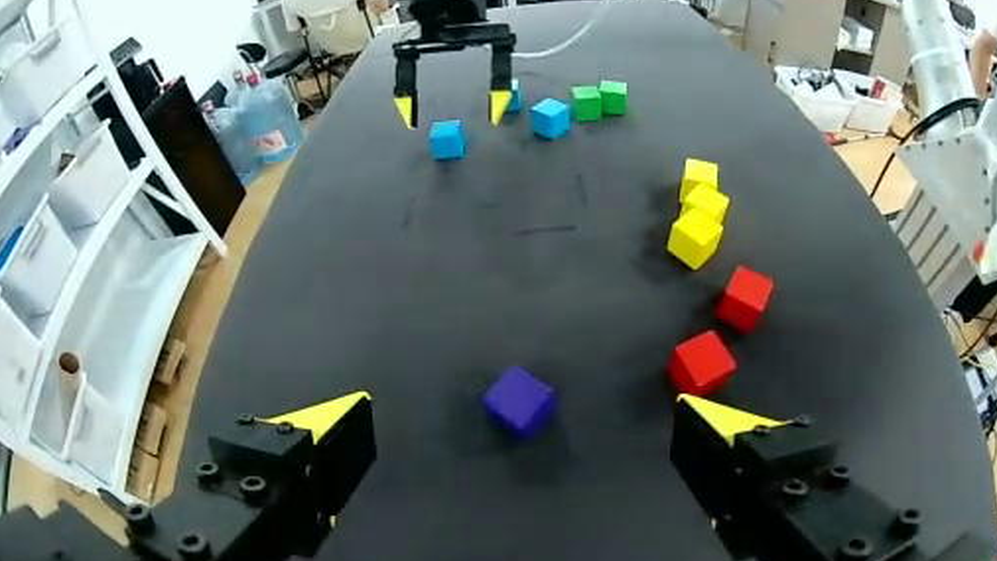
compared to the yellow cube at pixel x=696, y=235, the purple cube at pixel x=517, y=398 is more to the left in this shot.
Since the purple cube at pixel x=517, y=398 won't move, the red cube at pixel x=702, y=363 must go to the left in the image to meet it.
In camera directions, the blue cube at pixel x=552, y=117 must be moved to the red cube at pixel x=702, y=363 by 7.7 centimetres right, 20.7 centimetres down and 19.1 centimetres back.
